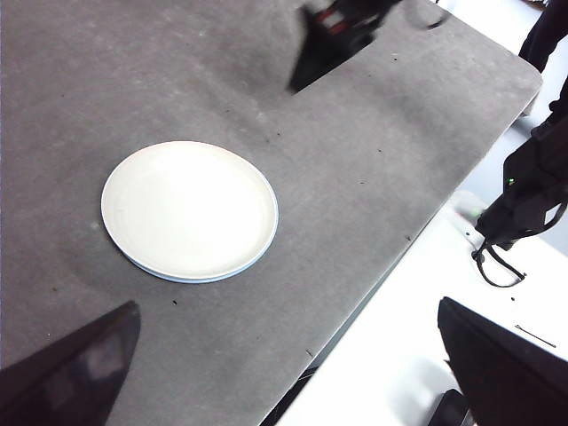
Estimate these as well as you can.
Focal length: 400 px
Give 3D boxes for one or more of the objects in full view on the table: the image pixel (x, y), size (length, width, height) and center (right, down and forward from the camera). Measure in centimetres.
white plate: [181, 211]; [20.8, 19.1, 1.7]; [-11.4, -0.8, 51.2] cm

